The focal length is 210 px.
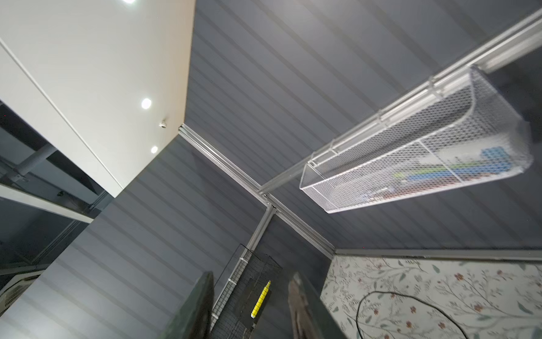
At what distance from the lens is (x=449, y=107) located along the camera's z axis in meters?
0.37

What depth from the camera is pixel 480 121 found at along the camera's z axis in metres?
0.28

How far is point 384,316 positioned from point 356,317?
3.98 inches

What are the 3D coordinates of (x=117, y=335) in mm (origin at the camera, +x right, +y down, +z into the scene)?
(-507, 512, 646)

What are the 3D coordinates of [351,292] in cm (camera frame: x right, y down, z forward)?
(30.3, 44.0, 83.0)

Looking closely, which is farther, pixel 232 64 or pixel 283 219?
pixel 283 219

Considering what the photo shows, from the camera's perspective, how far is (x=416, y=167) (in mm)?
427

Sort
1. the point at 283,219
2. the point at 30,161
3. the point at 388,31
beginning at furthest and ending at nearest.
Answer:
the point at 30,161
the point at 283,219
the point at 388,31

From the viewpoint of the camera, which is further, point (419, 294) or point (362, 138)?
point (419, 294)

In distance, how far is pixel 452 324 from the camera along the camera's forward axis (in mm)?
550

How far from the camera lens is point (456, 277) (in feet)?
1.97

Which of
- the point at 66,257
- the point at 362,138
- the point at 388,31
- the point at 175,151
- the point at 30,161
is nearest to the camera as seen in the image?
the point at 388,31

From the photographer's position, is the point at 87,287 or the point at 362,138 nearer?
the point at 362,138

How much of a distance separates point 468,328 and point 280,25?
756mm

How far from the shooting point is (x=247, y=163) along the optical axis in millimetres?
905

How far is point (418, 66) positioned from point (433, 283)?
1.876 feet

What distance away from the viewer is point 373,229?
807mm

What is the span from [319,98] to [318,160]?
0.18 meters

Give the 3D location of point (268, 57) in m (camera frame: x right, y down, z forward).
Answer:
(-0.008, -0.245, 0.477)

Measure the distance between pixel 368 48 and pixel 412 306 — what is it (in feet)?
2.19

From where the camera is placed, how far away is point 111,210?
0.73 metres

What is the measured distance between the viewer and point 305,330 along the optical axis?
77mm

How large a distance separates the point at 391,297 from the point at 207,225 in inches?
27.38
